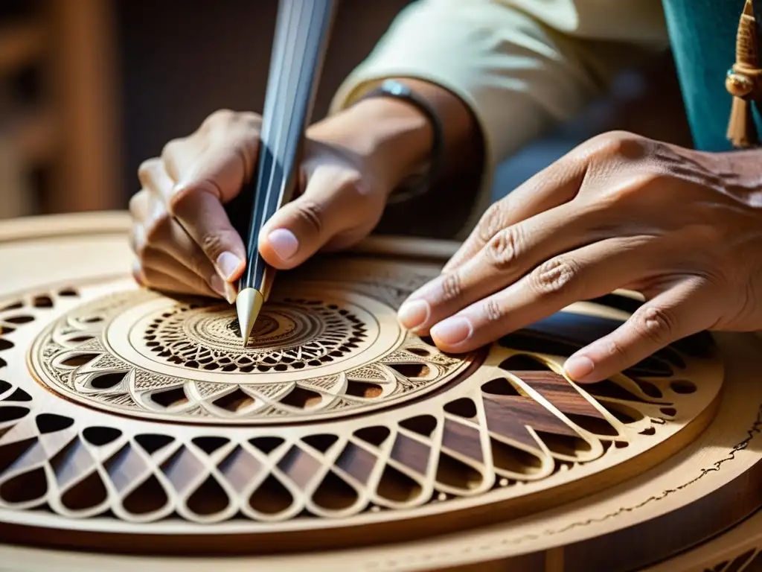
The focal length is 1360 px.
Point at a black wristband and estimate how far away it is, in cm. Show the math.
Position in the image: (436, 141)
Opposite edges: (401, 83), (425, 191)
Apparent size = sqrt((425 - 401)**2 + (191 - 83)**2) = 111 px
Physical size ~ 6.0 cm
Depth = focal length * physical size / apparent size = 1360 * 6.0 / 111 = 73.5 cm
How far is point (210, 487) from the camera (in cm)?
47.9
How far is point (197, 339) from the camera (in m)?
0.569
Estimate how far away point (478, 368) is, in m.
0.549
